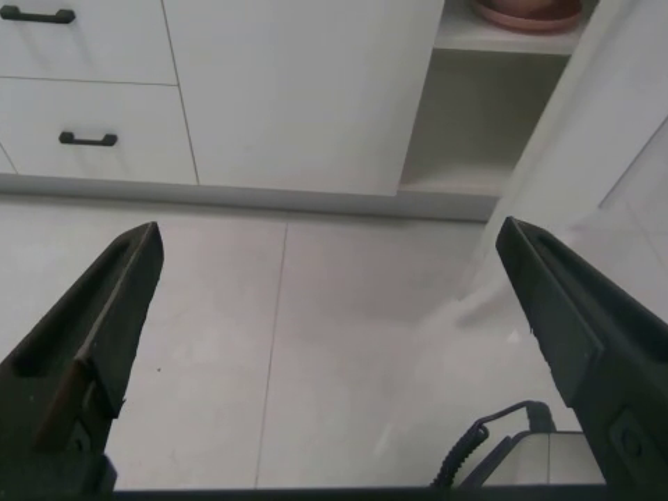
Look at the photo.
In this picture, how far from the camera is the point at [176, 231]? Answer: 92.6 centimetres.
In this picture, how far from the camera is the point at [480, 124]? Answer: 104.1 centimetres.
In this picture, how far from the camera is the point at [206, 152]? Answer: 81.4 centimetres.
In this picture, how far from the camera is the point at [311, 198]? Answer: 96.5 centimetres.
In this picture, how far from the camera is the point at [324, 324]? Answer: 82.9 centimetres.
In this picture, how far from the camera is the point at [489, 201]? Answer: 98.3 centimetres.
